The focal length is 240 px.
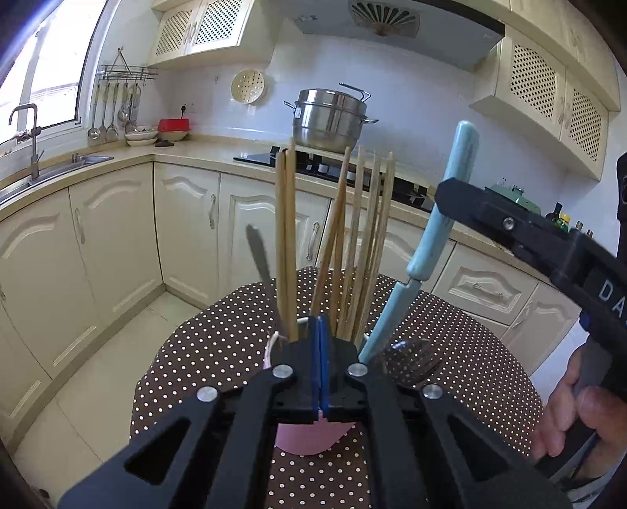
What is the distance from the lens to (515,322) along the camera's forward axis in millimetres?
668

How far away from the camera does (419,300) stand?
0.410 meters

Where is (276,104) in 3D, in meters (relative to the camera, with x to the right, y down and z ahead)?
(-0.209, -0.853, 1.098)

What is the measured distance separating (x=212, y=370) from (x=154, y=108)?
1.692m

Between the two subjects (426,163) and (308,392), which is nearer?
(308,392)

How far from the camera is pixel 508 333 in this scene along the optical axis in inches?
27.38

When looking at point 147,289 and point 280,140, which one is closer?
point 147,289

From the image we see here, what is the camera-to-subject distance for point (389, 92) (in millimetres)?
917

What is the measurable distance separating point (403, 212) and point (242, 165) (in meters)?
0.528

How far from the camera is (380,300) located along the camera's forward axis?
0.390 m

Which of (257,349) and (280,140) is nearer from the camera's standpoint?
(257,349)

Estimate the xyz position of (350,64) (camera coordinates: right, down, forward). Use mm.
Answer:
(173, -986, 898)

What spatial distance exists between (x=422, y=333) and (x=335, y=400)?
1.051 feet

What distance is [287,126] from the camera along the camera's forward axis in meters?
1.144

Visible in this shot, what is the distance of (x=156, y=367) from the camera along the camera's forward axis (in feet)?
0.653

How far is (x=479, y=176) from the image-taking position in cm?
96.4

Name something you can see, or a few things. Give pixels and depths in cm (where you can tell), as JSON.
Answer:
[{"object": "pink cup", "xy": [310, 439], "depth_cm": 14.2}, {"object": "brown dotted tablecloth", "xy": [220, 345], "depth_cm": 25.0}, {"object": "wooden chopsticks", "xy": [353, 243]}]

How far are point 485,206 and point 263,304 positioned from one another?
0.300 metres
